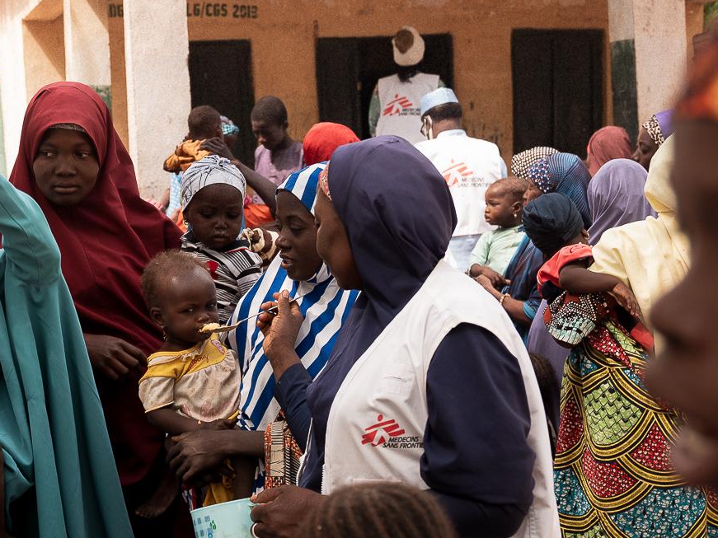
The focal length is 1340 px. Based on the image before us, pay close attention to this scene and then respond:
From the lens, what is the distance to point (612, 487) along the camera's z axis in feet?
16.4

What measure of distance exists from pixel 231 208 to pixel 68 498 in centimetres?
174

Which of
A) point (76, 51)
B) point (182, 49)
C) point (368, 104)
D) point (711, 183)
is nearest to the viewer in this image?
point (711, 183)

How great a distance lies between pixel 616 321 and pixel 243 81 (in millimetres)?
7682

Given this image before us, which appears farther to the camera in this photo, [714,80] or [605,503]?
[605,503]

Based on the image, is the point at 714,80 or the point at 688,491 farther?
the point at 688,491

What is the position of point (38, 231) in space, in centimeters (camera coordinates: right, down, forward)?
(-93, -11, 384)

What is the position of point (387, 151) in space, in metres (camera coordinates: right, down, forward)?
(0.06, -0.28, 3.29)

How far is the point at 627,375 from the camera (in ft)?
16.2

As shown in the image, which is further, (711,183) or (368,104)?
(368,104)

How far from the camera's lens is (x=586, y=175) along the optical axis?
874 centimetres

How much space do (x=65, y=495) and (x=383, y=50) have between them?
9187 mm

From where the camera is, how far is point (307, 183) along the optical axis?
393 centimetres

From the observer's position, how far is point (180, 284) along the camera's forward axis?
164 inches

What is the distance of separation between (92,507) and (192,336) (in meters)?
0.63

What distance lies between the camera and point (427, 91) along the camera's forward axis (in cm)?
1216

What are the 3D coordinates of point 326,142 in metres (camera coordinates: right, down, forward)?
(-0.21, -0.80, 8.70)

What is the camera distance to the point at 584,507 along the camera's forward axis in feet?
17.1

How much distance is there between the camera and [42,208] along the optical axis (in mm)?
4409

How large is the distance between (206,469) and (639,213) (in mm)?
3082

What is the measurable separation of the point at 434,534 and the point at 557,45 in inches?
436

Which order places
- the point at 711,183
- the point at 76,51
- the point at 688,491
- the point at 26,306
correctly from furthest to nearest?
the point at 76,51 > the point at 688,491 > the point at 26,306 > the point at 711,183

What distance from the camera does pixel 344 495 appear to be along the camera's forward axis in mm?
2330
